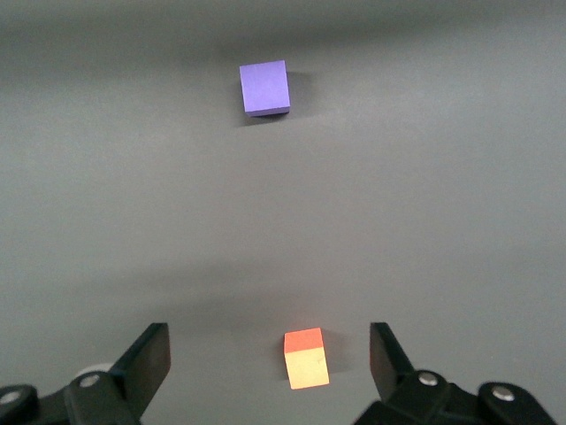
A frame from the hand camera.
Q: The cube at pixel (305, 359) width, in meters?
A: 0.061 m
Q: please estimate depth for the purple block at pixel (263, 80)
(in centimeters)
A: 45.9 cm
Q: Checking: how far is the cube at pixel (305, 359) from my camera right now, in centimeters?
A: 51.9 cm
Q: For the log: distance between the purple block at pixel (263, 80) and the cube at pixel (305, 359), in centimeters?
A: 40.9 cm
